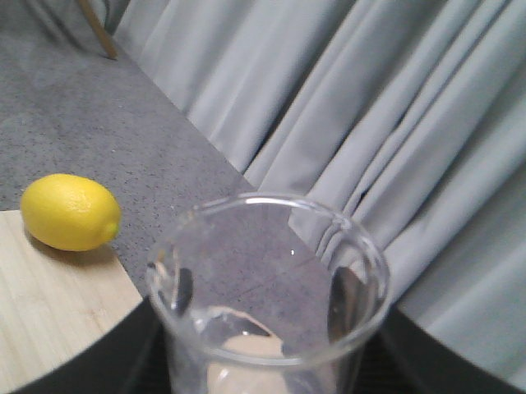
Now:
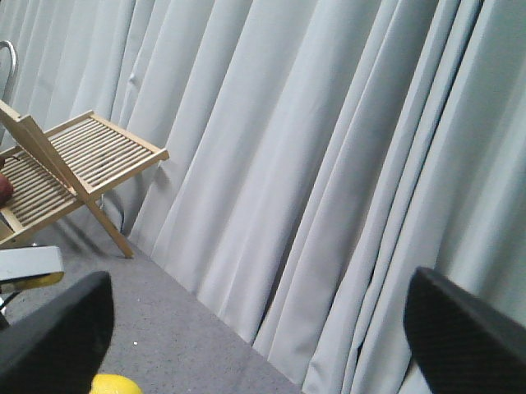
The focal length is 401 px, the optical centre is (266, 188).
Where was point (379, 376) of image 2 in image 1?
[377, 225]
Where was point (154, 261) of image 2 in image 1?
[142, 69]
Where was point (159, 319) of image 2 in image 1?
[143, 131]
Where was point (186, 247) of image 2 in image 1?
[180, 57]
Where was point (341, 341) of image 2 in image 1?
[344, 184]
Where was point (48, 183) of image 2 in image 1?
out of view
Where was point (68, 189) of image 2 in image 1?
out of view
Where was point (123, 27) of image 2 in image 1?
out of view
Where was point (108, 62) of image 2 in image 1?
out of view
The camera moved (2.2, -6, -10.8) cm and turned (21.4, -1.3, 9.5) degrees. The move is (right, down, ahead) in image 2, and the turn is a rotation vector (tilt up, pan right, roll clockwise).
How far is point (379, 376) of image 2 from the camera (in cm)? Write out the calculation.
In image 1: (377, 225)
Lens distortion: small
Corrected for the turn = (377, 225) rotated by (-21.4, 1.3, -9.5) degrees = (418, 366)
Disparity in x = 418 − 379 = 39 px
Pixels from centre = 418 − 266 = 152 px
Depth = (focal length × move right − pixels from centre × move ahead) ÷ disparity = (401 × 2.2 − 152 × (-10.8)) ÷ 39 = (882.2 − (-1641.6)) ÷ 39 = 2523.8 ÷ 39 = 64.7 cm
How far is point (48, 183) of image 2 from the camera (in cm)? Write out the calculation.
In image 1: out of view, so can't triangulate
Estimated depth ≈ 94.6 cm
